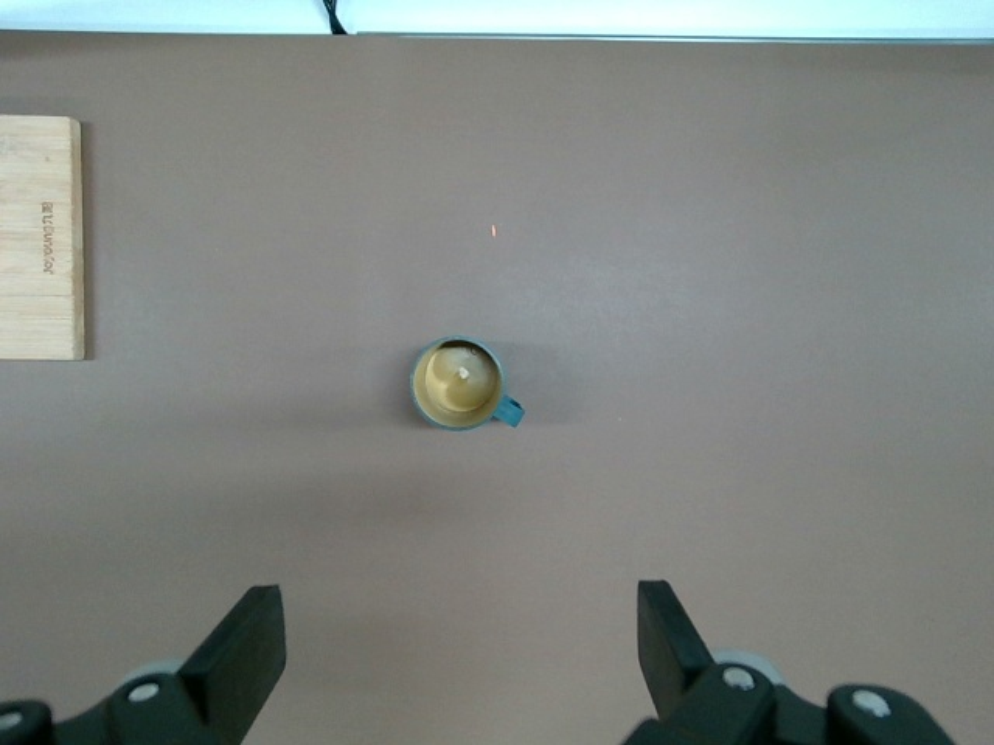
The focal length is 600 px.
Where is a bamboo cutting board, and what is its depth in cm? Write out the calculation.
Pixel: (39, 146)
Edge pixels: (42, 117), (42, 359)
Apparent size = 359 - 117 = 242 px
Real size ≈ 23.7 cm
Depth = focal length × real size / apparent size = 600 × 23.7 / 242 = 58.8 cm
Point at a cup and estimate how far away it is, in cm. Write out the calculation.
Pixel: (457, 376)
Edge pixels: (462, 335), (469, 429)
Apparent size = √((469 - 462)² + (429 - 335)²) = 94 px
Real size ≈ 9.0 cm
Depth = focal length × real size / apparent size = 600 × 9.0 / 94 = 57.4 cm
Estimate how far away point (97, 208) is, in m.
0.600
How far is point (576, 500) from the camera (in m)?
0.624
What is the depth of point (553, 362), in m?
0.615
